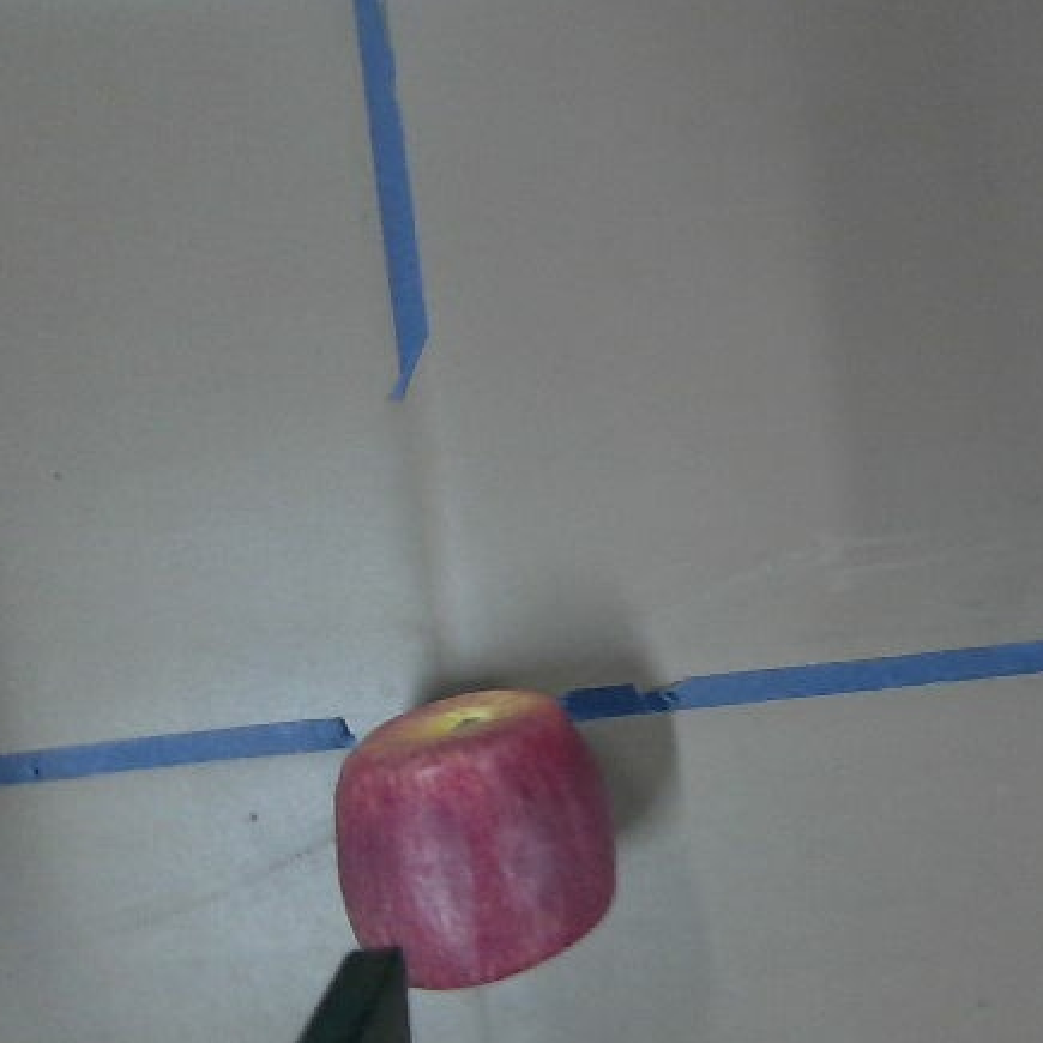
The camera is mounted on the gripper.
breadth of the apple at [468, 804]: 0.07 m
